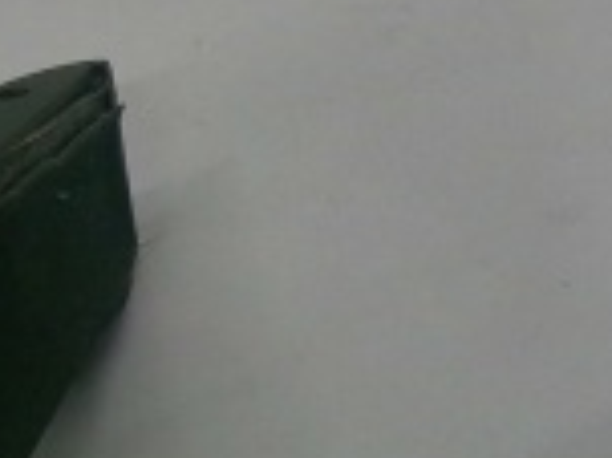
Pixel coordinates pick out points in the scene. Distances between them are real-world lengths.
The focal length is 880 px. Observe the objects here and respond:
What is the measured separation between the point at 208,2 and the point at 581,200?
57 mm

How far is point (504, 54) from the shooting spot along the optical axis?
11.1cm

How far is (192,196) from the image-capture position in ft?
0.35

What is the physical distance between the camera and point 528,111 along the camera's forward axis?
4.21 inches

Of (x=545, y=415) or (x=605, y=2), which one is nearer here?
(x=545, y=415)

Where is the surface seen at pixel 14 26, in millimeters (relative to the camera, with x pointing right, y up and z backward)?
(-39, 27, -123)

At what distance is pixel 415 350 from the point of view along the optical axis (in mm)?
96

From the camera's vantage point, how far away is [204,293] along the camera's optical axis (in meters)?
0.10

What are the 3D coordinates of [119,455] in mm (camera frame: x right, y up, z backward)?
(-18, -23, -96)

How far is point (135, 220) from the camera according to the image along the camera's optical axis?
4.23 inches

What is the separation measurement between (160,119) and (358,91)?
25 millimetres

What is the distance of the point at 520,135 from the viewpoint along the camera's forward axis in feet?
0.35

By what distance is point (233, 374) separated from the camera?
9.8 centimetres

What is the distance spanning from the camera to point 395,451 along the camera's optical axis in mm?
92

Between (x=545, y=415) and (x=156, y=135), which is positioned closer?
(x=545, y=415)

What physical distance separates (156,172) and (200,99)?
1.1 cm

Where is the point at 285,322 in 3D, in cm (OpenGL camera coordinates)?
(-0.2, -1.0, -9.9)

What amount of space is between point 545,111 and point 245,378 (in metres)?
0.05

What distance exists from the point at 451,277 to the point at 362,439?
0.065ft
